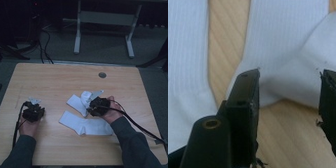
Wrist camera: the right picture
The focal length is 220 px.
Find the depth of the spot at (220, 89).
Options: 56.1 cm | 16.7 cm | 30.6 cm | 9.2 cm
16.7 cm
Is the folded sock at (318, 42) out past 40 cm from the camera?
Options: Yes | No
No
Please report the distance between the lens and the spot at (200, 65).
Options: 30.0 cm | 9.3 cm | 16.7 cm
16.7 cm
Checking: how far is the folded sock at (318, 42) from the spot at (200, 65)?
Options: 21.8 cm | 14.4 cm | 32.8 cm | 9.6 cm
9.6 cm
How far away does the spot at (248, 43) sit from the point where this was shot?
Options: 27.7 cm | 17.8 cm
17.8 cm
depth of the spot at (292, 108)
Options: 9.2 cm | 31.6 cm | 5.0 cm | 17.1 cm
17.1 cm
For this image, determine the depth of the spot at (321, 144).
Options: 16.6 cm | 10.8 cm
16.6 cm
